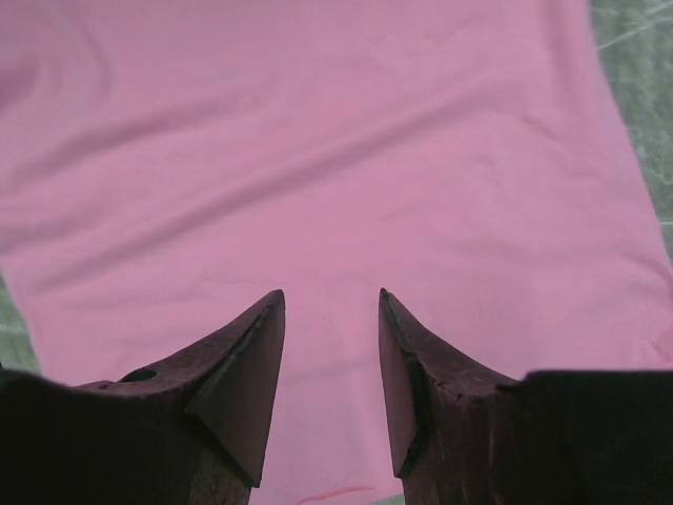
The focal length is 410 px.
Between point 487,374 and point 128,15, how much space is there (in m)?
0.319

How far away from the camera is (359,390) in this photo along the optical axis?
31.1cm

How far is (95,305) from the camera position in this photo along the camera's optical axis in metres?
0.287

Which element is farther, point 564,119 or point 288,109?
point 564,119

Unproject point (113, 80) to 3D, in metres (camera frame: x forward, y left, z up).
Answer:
(0.277, 0.157, 0.115)

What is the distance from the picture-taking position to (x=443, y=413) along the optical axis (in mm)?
50

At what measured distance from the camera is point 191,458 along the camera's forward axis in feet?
0.208

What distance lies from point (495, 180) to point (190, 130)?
0.732ft

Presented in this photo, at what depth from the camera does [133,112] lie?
280mm

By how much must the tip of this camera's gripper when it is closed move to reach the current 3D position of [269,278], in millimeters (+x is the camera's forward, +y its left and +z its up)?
(149, 49, -2)

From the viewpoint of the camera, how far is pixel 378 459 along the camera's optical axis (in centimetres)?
31.6

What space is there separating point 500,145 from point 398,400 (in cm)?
26.2

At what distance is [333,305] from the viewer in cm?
30.4

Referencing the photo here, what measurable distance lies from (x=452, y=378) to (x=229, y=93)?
0.880 feet

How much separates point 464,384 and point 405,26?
11.45 inches

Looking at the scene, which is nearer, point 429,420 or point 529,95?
point 429,420

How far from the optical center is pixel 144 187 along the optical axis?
28.4cm

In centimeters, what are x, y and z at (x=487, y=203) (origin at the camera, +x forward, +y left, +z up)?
(31.0, -10.7, 3.5)

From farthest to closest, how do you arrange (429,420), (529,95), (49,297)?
(529,95) → (49,297) → (429,420)

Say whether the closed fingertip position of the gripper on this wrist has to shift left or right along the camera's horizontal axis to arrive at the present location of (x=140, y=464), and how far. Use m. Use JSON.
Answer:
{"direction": "left", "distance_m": 0.022}

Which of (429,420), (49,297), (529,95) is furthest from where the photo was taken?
(529,95)

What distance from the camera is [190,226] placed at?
290 mm

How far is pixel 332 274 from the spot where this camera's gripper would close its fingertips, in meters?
0.153

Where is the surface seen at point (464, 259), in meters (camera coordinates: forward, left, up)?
(0.312, -0.090, -0.007)

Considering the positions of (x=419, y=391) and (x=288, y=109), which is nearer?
(x=419, y=391)

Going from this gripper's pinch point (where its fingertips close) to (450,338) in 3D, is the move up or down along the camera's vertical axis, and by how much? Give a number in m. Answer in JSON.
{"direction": "down", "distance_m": 0.049}

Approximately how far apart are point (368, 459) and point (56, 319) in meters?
0.248
